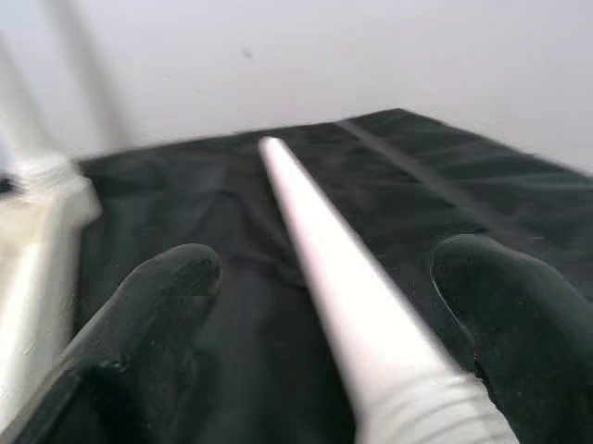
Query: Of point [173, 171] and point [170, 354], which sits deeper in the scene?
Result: Point [173, 171].
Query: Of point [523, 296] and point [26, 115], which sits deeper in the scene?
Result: Point [26, 115].
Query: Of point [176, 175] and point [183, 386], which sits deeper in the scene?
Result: Point [176, 175].
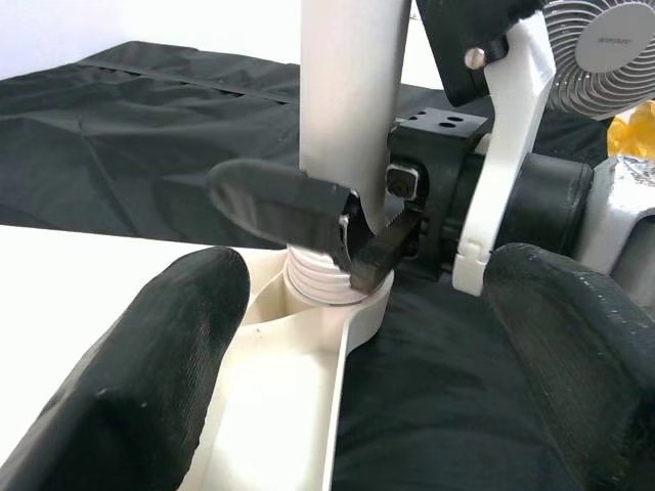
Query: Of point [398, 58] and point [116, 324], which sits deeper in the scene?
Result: Point [398, 58].
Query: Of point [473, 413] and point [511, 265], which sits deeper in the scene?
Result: Point [473, 413].
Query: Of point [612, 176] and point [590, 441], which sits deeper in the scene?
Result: Point [612, 176].
